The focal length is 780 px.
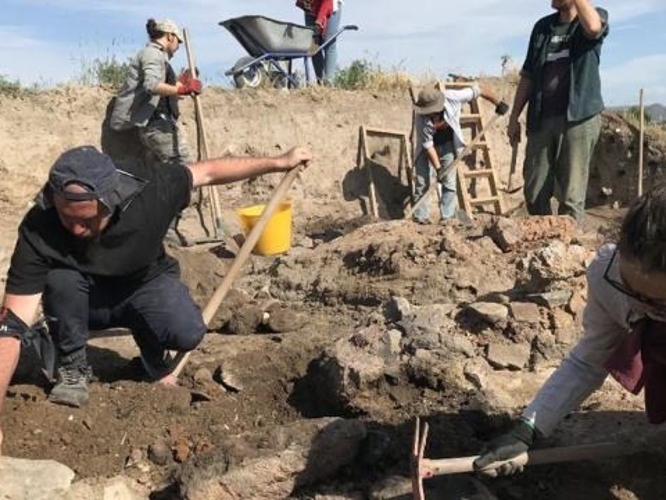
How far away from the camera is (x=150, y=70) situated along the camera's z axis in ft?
23.4

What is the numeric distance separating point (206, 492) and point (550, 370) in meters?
1.87

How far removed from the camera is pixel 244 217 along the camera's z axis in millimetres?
6950

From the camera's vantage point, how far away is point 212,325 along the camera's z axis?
15.0ft

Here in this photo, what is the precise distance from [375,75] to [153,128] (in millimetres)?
4036

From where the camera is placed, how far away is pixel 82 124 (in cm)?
810

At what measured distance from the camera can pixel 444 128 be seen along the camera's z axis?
853 cm

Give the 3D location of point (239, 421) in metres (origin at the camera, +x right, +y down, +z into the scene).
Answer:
(-0.39, 0.72, 3.24)

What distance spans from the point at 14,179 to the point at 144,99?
1.56 metres

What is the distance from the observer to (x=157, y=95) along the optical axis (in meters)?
7.31

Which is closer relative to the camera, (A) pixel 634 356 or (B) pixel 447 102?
(A) pixel 634 356

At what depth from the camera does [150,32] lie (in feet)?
23.5

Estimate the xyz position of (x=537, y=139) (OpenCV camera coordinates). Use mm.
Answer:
(1400, -755, 5349)

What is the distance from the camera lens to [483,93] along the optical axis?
866cm

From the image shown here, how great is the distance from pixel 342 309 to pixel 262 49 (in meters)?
5.13

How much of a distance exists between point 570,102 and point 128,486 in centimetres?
372

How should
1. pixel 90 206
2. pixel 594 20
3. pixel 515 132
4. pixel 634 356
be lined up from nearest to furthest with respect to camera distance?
pixel 634 356, pixel 90 206, pixel 594 20, pixel 515 132

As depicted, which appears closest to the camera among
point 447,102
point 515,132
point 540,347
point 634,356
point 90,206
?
point 634,356

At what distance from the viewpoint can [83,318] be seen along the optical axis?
346 centimetres

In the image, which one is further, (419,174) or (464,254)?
(419,174)

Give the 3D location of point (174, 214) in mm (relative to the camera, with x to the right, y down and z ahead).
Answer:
(-717, -160, 3504)

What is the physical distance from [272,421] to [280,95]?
6.93 meters

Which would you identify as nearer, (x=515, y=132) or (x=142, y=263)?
(x=142, y=263)
